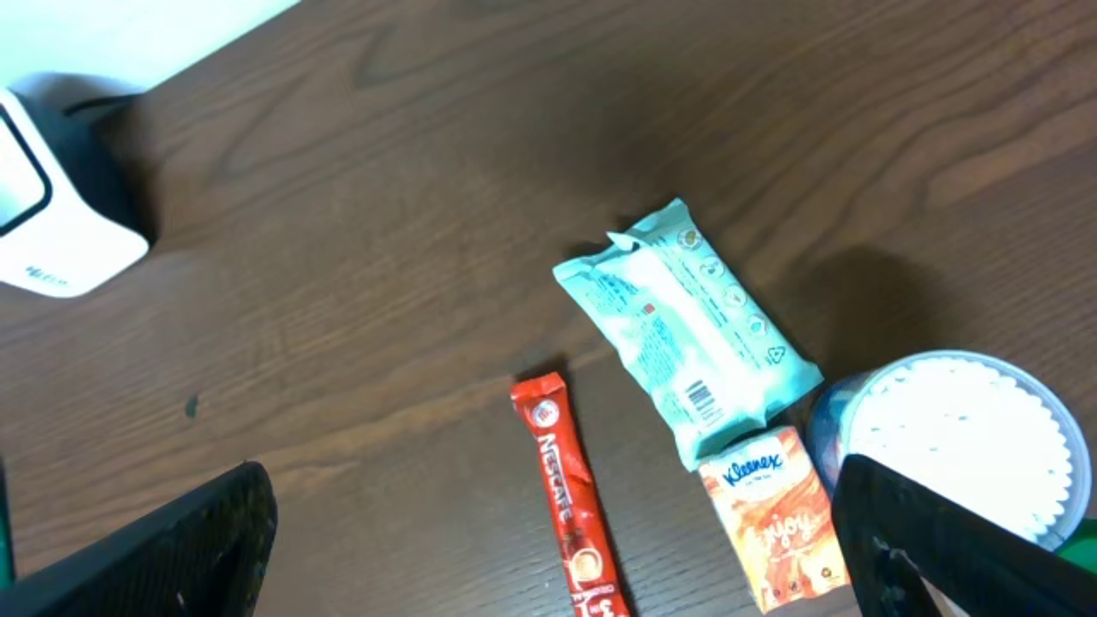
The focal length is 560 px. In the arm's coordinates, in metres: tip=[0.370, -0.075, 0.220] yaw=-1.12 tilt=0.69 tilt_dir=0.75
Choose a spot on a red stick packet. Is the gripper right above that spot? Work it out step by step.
Red stick packet: at (539, 395)
Going straight down, the gripper lands at: (640, 456)
Error right in the picture ≈ -0.056 m
Error up in the picture ≈ 0.034 m
Picture right, in the arm's axes = (cos(yaw), sin(yaw)) = (cos(-1.12), sin(-1.12)) = (0.436, -0.900)
Picture up, in the arm's axes = (-sin(yaw), cos(yaw)) = (0.900, 0.436)
Move = error right × picture right + error up × picture up = -0.056 × (0.436, -0.900) + 0.034 × (0.900, 0.436) = (0.006, 0.065) m
Goal = tip + move = (0.370, -0.075) + (0.006, 0.065) = (0.376, -0.010) m
Distance to move = √(0.006² + 0.065²) = 0.065 m
Lined up (within 0.02 m)? 0.065 ≥ 0.02, so no
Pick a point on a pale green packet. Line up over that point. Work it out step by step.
Pale green packet: at (722, 374)
Going straight down, the gripper lands at: (640, 456)
Error right in the picture ≈ 0.046 m
Error up in the picture ≈ 0.044 m
Picture right, in the arm's axes = (cos(yaw), sin(yaw)) = (cos(-1.12), sin(-1.12)) = (0.436, -0.900)
Picture up, in the arm's axes = (-sin(yaw), cos(yaw)) = (0.900, 0.436)
Move = error right × picture right + error up × picture up = 0.046 × (0.436, -0.900) + 0.044 × (0.900, 0.436) = (0.060, -0.022) m
Goal = tip + move = (0.370, -0.075) + (0.060, -0.022) = (0.430, -0.097) m
Distance to move = √(0.060² + (-0.022)²) = 0.064 m
Lined up before moving (within 0.02 m)? 0.064 ≥ 0.02, so no
